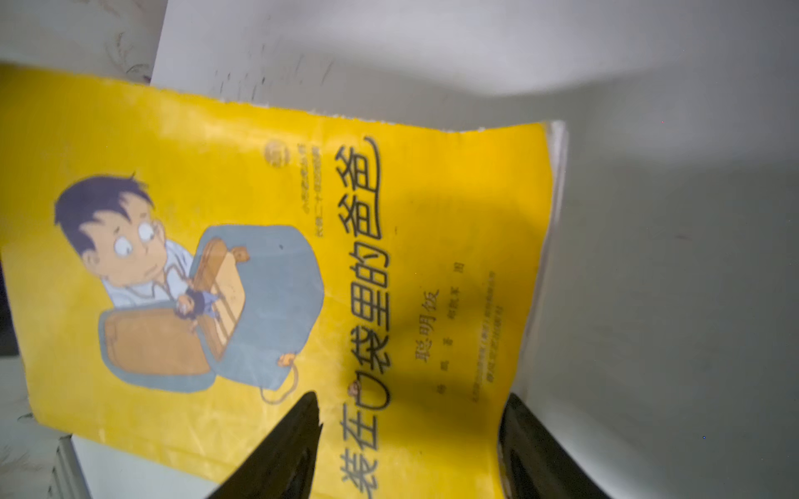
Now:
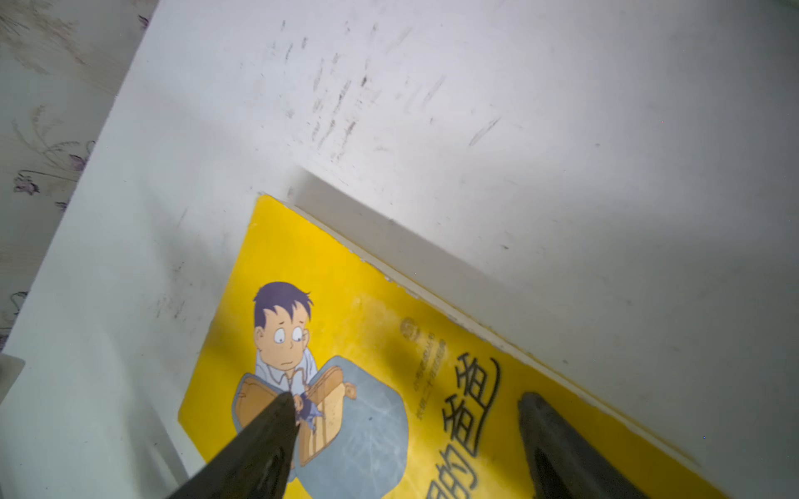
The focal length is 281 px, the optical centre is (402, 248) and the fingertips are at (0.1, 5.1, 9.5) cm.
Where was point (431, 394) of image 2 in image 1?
[324, 207]
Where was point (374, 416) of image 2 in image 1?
[275, 262]
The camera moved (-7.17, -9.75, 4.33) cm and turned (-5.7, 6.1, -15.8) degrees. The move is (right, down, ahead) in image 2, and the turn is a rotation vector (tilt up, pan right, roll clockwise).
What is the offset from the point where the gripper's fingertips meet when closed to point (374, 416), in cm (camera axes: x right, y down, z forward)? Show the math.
Match in image 1: (275, 262)
Lens distortion: small
Corrected for the turn = (275, 262) rotated by (5.7, -6.1, 15.8) degrees = (241, 193)
Parallax in y = 193 - 416 = -223 px
Pixels from centre = 193 - 248 = -55 px
Depth = (focal length × move down - pixels from centre × move ahead) / parallax = (281 × (-9.75) - (-55) × 4.33) / (-223) = (-2739.75 - (-238.15)) / (-223) = -2501.6 / (-223) = 11.2 cm
Right of the camera ≈ -1.1 cm
Down from the camera ≈ 6.3 cm
From the fingertips = (right, down, depth) - fingertips = (-1.1, 6.3, 11.2) - (0.1, 5.1, 9.5) = (-1.2, 1.2, 1.7) cm
Between the fingers? no
